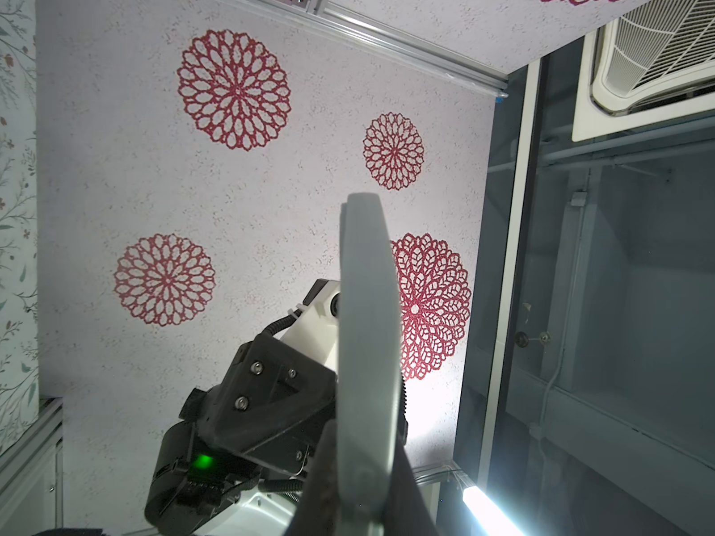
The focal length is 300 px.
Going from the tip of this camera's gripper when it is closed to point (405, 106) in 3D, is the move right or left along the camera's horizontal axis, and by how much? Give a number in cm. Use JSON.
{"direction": "right", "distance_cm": 11.6}

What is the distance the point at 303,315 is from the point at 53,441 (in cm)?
60.5

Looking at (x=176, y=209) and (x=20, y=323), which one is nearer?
(x=20, y=323)

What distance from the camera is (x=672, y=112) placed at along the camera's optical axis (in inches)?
53.64

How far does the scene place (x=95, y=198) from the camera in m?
0.538

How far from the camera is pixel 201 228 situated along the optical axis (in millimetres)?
606

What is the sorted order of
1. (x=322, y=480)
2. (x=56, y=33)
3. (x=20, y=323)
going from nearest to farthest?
1. (x=322, y=480)
2. (x=20, y=323)
3. (x=56, y=33)

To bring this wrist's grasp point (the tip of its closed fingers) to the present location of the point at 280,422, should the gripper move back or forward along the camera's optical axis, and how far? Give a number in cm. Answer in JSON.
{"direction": "forward", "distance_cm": 7.5}

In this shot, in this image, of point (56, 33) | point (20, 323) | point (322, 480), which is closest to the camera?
point (322, 480)

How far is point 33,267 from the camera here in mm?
455

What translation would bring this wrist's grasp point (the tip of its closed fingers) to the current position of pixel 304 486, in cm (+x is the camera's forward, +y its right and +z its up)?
(-2.4, -1.2, 0.3)

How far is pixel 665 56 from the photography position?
4.436ft

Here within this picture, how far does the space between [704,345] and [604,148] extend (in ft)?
4.231

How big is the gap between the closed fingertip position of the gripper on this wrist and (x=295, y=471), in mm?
143

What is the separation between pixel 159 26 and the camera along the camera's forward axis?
21.36 inches

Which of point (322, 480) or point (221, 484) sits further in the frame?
point (221, 484)

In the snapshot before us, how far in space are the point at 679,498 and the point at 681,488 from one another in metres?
0.056

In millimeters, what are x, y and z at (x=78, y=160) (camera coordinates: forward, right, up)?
(522, -484, 175)

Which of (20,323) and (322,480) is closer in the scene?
(322,480)

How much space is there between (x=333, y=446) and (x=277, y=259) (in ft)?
2.017

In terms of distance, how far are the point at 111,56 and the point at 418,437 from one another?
1067mm

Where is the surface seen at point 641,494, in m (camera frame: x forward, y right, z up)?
(1.714, 1.622, -1.204)

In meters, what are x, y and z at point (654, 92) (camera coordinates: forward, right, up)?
(1.395, 1.388, 0.768)

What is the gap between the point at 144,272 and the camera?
1.899 ft

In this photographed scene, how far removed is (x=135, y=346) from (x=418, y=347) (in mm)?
648

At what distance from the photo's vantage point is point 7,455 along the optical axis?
41.6 centimetres

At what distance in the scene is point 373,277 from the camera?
0.067 meters
